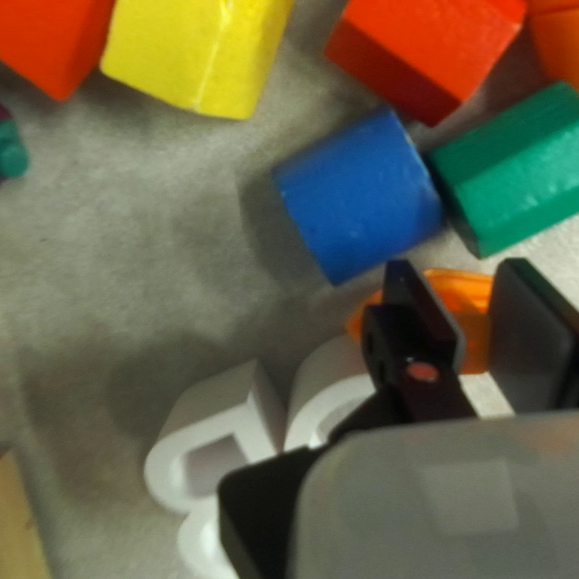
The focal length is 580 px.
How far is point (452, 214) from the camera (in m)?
0.174
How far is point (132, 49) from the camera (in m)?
0.155
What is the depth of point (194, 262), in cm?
20.9
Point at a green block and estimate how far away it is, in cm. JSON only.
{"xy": [532, 167], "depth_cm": 15.5}
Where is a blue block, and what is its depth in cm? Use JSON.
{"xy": [361, 199], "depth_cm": 16.6}
